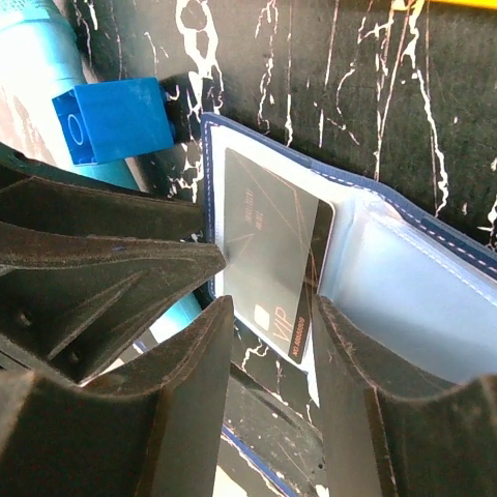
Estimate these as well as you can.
The answer for where the black card is vertically in the image relative to the blue toy brick at (113,119) is down.
Since the blue toy brick at (113,119) won't move, the black card must go to the left in the image to meet it.
